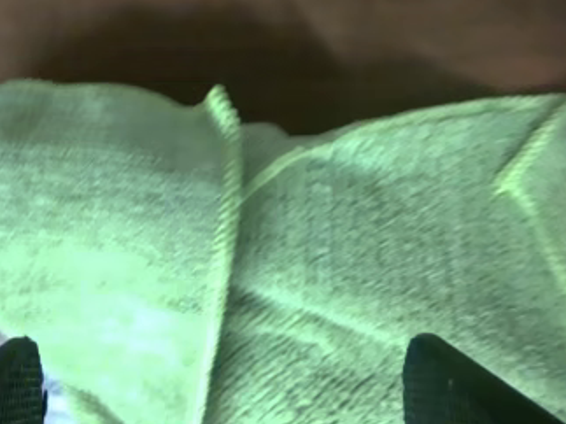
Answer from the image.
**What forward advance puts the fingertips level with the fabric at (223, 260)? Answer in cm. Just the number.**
5

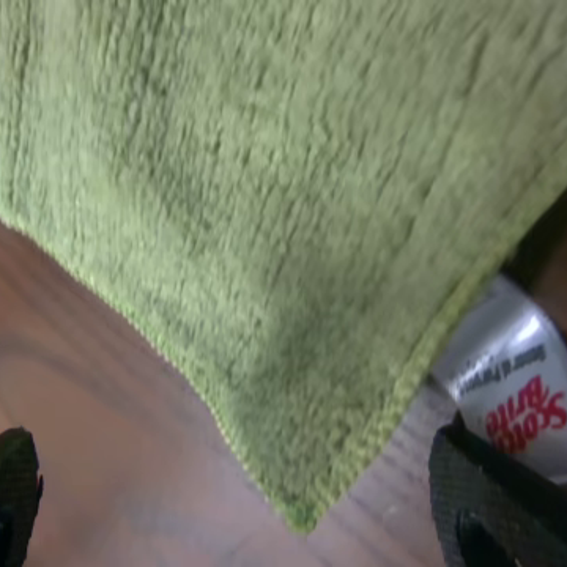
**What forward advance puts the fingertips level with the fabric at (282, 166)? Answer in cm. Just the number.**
3

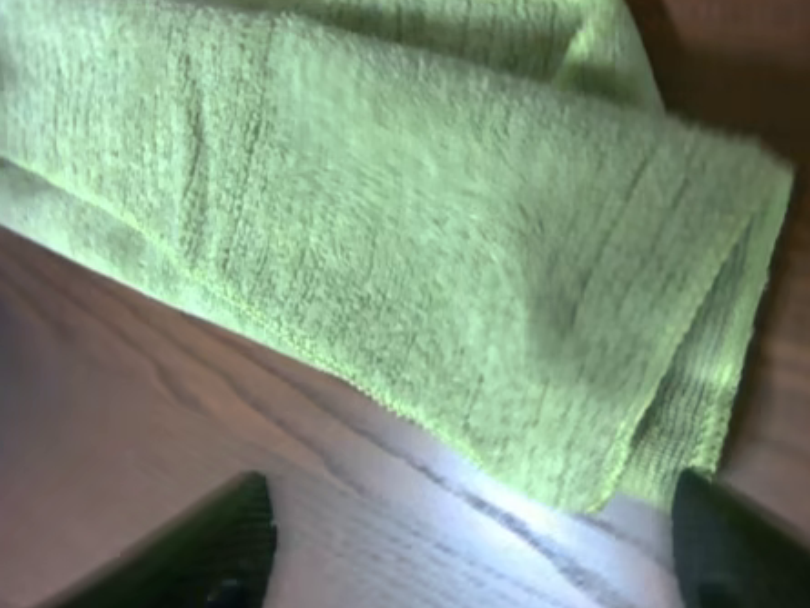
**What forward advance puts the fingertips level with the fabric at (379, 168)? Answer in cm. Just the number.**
8

